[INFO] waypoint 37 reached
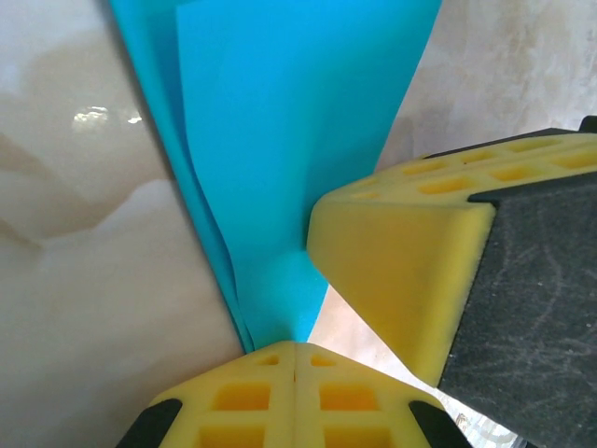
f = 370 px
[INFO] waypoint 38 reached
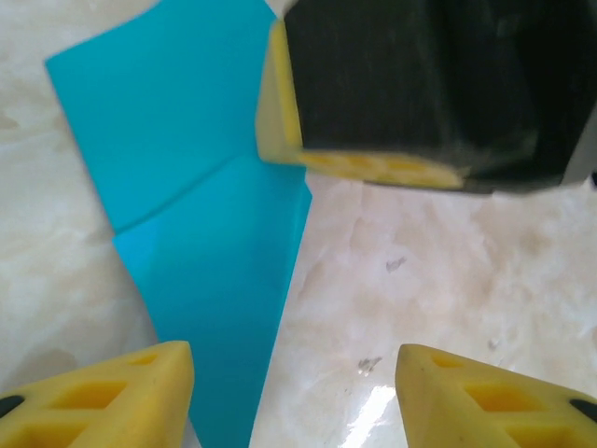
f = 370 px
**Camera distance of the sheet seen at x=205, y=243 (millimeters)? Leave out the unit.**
150

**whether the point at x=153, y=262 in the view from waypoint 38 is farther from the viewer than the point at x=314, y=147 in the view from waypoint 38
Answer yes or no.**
yes

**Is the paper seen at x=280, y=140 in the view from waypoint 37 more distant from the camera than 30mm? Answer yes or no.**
yes

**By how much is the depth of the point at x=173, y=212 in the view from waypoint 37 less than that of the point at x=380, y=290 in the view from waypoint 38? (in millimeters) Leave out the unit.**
117

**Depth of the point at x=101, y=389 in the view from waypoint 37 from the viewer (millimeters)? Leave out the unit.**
66

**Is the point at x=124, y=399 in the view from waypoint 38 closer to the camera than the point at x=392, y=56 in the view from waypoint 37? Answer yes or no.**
yes

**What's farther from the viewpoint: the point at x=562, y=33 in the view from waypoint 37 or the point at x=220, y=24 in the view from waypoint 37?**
point at x=562, y=33 in the view from waypoint 37

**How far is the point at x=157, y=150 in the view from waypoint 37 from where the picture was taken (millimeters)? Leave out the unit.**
63

